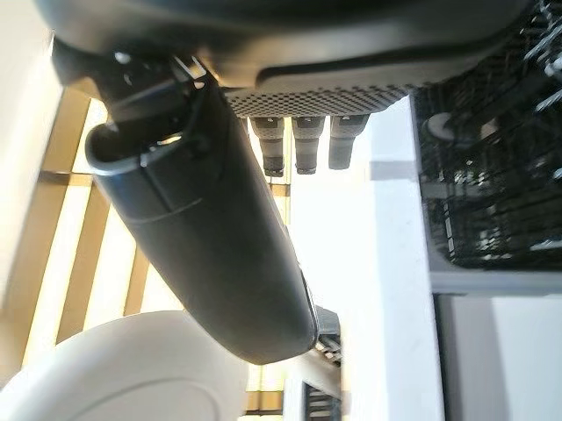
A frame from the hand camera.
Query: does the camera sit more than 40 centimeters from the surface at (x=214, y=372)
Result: No
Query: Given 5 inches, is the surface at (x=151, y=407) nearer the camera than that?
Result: No
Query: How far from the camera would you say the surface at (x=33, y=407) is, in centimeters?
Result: 15.8
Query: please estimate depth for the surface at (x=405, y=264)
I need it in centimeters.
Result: 18.2
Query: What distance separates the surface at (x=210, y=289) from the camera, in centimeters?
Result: 7.0
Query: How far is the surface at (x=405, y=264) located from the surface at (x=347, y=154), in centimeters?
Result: 9.0
